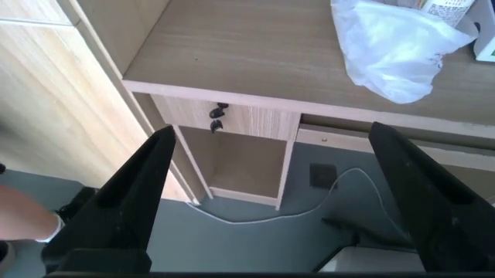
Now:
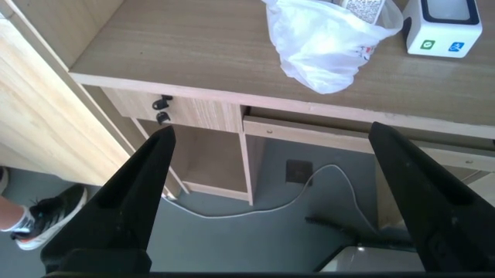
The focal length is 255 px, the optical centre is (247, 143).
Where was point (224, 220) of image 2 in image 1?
[251, 226]
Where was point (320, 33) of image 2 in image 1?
[405, 41]
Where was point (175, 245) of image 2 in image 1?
[201, 251]
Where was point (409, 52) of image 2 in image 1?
[477, 58]
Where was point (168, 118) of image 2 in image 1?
[221, 126]
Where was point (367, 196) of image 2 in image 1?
[394, 200]
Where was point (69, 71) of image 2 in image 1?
[123, 78]
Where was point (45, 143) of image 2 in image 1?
[75, 150]
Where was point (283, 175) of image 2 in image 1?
[307, 179]
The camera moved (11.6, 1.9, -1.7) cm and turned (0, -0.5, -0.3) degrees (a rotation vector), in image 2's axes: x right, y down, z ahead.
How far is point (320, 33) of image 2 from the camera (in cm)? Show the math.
Match in image 1: (405, 41)
Lens distortion: small
Without the rotation = (405, 41) rotated by (0, 0.5, 0.3) degrees = (409, 41)
Shift in x = 409 - 320 = 89 px
Pixels from centre = 409 - 247 = 162 px
Depth = (focal length · move right - pixels from centre · move ahead) / shift = (255 · 11.6 - 162 · (-1.7)) / 89 = (2958 - (-275.4)) / 89 = 3233.4 / 89 = 36.3 cm
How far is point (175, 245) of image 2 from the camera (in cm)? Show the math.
Match in image 1: (201, 251)
Lens distortion: small
Without the rotation = (201, 251) rotated by (0, 0.5, 0.3) degrees = (203, 251)
Shift in x = 203 - 175 = 28 px
Pixels from centre = 203 - 247 = -44 px
Depth = (focal length · move right - pixels from centre · move ahead) / shift = (255 · 11.6 - (-44) · (-1.7)) / 28 = (2958 - 74.8) / 28 = 2883.2 / 28 = 103.0 cm
